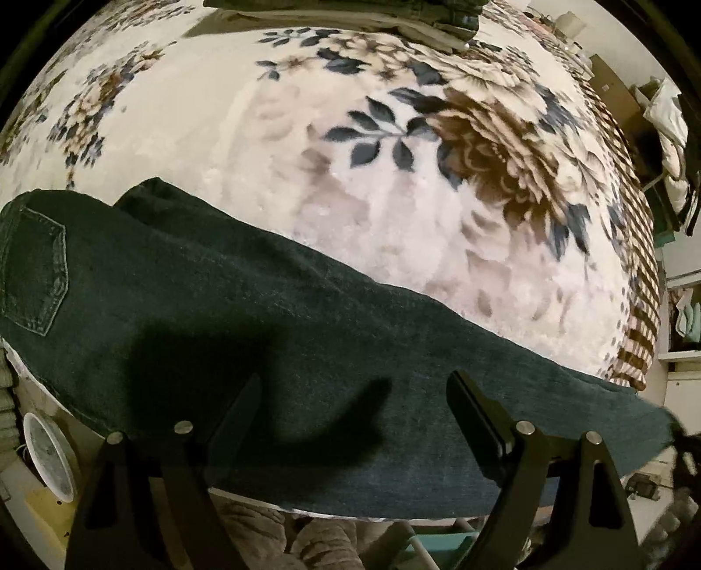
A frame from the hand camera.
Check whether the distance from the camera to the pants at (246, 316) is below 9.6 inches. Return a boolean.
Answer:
True
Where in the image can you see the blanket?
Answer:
(373, 184)
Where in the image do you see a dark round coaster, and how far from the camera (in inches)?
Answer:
Not in frame.
